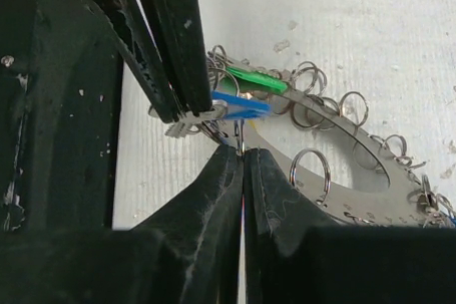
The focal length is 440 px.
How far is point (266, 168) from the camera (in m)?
0.120
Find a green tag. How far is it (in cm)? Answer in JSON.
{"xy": [262, 79], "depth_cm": 28.7}
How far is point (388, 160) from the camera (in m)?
0.276
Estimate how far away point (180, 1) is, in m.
0.095
